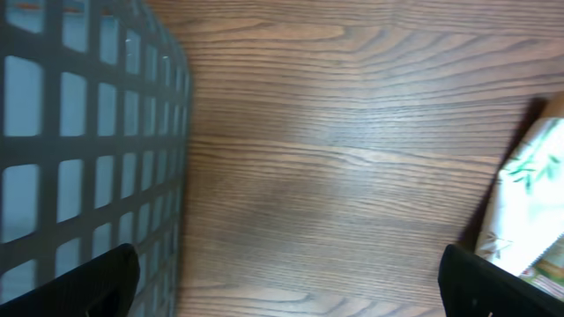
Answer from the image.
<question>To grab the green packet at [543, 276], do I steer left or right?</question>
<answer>Right.</answer>
